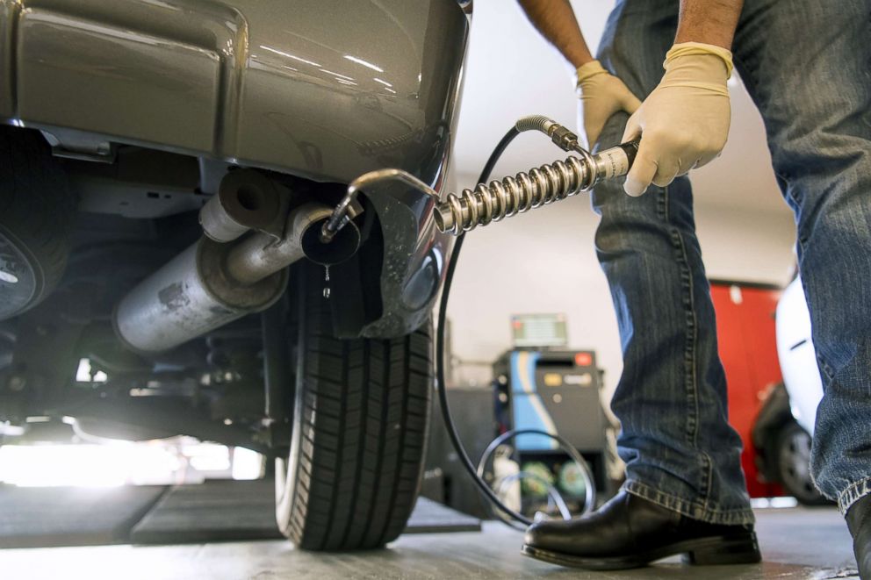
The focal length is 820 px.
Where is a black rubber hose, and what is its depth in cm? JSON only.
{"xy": [439, 352], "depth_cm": 143.8}
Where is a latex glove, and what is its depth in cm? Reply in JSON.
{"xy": [681, 116], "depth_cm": 93.4}
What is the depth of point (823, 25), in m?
0.989
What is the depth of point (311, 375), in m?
1.231
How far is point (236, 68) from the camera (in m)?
0.740
